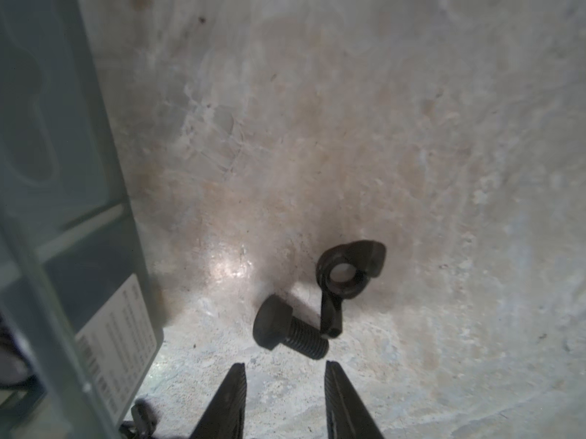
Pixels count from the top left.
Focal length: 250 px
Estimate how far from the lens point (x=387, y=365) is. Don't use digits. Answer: Twelve centimetres.
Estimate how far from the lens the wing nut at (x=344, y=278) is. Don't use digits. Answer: Ten centimetres.
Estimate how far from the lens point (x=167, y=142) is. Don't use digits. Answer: Nine centimetres.
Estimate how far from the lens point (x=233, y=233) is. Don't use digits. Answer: Ten centimetres.
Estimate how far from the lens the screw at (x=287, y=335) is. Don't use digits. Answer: Ten centimetres.
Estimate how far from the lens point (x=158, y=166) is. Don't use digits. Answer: Nine centimetres.
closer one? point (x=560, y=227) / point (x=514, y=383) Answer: Point (x=560, y=227).
